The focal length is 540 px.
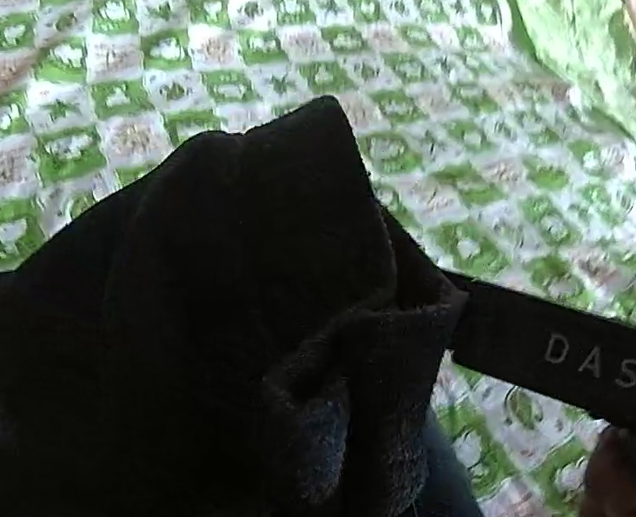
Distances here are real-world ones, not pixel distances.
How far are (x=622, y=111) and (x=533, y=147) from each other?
23.9 cm

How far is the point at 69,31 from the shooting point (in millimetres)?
344

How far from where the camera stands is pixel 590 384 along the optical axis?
9.1 cm

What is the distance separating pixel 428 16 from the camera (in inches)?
20.72

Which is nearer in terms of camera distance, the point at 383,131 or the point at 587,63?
the point at 383,131

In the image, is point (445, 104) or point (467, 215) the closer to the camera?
point (467, 215)

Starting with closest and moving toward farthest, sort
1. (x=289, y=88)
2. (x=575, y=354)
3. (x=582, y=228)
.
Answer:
(x=575, y=354) < (x=582, y=228) < (x=289, y=88)

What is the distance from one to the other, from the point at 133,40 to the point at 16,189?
17.5 centimetres

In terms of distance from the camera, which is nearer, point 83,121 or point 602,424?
point 602,424

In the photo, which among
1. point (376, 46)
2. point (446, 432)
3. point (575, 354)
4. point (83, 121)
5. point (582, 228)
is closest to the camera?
point (575, 354)

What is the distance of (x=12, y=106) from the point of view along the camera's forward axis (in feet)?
0.949

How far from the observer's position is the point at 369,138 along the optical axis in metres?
0.373

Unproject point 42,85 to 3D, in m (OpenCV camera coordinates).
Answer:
(-0.182, -0.120, 0.311)

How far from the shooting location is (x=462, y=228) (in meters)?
0.324

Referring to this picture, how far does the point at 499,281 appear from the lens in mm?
299

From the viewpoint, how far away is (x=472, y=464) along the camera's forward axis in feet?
0.730

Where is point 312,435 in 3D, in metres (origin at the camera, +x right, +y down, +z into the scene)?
(-0.001, 0.030, 0.087)

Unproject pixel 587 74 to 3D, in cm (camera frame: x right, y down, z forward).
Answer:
(34.2, -24.8, 60.0)

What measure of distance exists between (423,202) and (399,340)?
0.826 ft

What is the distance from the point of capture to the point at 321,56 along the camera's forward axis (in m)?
0.435

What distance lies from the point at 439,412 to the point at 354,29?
0.375 m

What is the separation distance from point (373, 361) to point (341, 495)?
27mm

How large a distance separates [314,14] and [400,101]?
0.436 ft
